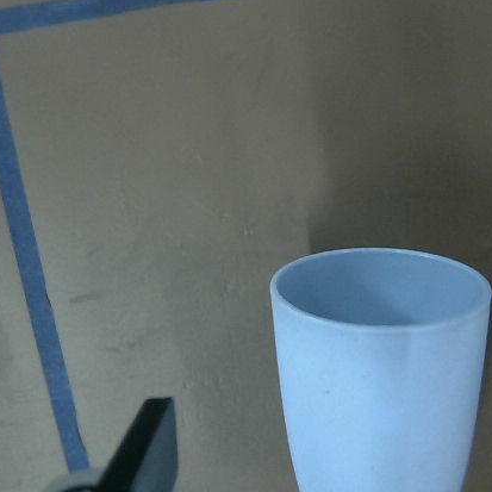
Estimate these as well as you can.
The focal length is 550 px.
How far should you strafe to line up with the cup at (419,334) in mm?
Right by 25 millimeters.
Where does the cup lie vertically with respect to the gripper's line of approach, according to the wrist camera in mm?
Up by 19 millimeters.
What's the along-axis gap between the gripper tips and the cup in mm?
9 millimeters.
